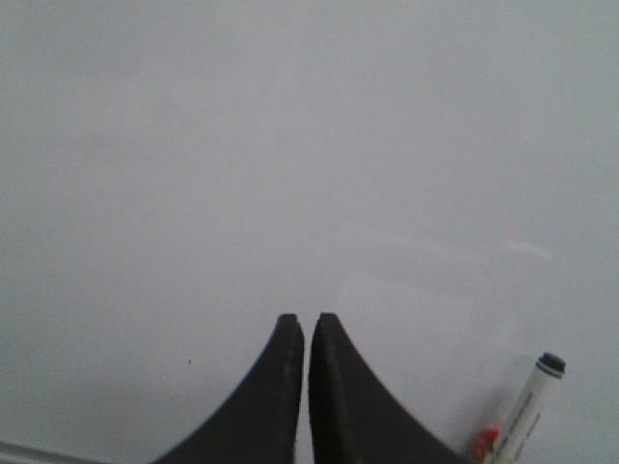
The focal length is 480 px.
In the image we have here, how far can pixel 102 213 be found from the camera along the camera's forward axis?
0.28m

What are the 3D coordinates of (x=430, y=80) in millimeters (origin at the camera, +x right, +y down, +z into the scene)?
(68, -75, 271)

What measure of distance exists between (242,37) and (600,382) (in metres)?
0.30

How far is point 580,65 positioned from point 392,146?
11.4 cm

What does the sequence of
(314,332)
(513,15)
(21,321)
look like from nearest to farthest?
(314,332) < (513,15) < (21,321)

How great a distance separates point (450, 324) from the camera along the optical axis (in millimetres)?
295

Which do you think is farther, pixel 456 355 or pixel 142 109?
pixel 456 355

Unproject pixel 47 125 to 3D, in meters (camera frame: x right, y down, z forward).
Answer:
(-0.149, -0.050, 0.274)

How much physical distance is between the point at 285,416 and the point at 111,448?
0.957ft

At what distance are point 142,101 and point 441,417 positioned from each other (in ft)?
0.87

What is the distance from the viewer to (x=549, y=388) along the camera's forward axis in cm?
27.7

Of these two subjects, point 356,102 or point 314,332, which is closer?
point 314,332

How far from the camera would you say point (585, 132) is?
0.908 feet

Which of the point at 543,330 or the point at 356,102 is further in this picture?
the point at 543,330

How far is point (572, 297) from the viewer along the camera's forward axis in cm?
29.4

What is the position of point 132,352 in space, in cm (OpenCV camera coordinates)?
(-10.9, 8.6, 29.6)

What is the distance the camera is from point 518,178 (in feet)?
0.92

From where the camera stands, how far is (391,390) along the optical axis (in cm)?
30.3

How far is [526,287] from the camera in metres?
0.29

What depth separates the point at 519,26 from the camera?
0.27 m

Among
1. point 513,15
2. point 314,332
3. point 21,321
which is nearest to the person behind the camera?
point 314,332

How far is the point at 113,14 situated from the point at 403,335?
0.822ft
